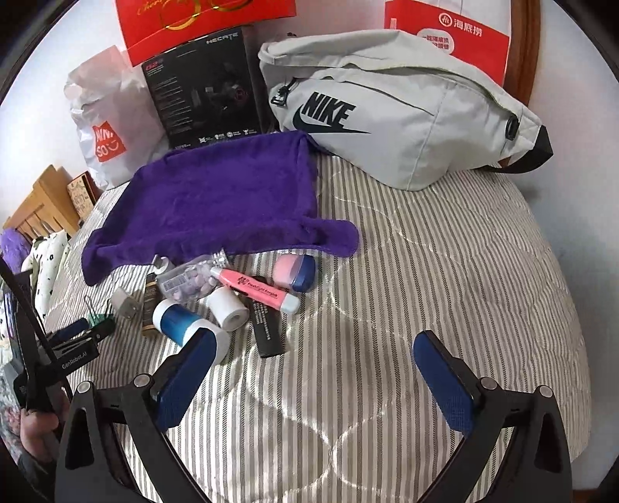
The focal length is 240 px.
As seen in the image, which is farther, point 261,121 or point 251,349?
point 261,121

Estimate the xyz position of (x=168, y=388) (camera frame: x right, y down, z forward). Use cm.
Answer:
(-5.1, 4.4, 6.3)

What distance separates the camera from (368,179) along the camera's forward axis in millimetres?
314

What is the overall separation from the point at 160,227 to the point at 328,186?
248mm

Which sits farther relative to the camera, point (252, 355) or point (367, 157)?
point (367, 157)

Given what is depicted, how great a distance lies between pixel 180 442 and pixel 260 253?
216 mm

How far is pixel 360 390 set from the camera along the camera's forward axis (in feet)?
0.560

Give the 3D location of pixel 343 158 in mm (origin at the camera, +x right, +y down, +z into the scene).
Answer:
(42, -156, 328)

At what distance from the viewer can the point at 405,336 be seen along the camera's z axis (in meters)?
0.193

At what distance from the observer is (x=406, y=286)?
220 millimetres

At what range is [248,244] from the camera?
0.784 ft

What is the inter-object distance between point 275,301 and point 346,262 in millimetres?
83

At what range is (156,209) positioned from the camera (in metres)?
0.315

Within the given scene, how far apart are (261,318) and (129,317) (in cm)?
17.7

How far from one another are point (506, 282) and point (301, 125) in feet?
1.183

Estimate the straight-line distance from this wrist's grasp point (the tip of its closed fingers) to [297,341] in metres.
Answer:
0.079

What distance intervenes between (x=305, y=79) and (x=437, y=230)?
11.88 inches

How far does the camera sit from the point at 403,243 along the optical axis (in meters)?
0.248

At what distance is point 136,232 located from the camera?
0.293 meters

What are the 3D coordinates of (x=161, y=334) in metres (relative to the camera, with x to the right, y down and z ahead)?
(-0.164, 0.076, 0.207)

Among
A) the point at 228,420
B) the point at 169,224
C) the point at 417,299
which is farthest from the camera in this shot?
the point at 169,224

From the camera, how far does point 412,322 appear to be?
0.654 feet

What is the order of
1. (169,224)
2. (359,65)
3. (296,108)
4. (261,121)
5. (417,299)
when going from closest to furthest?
(417,299)
(359,65)
(169,224)
(296,108)
(261,121)

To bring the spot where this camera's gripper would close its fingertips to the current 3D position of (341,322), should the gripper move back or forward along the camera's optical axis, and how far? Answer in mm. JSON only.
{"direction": "forward", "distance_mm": 77}

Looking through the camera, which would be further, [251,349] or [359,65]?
[359,65]

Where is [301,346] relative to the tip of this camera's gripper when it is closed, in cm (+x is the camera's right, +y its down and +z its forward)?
(-1.2, 3.5, 6.8)

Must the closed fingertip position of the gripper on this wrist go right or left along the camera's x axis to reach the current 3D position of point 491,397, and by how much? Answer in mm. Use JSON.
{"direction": "right", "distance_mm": 59}
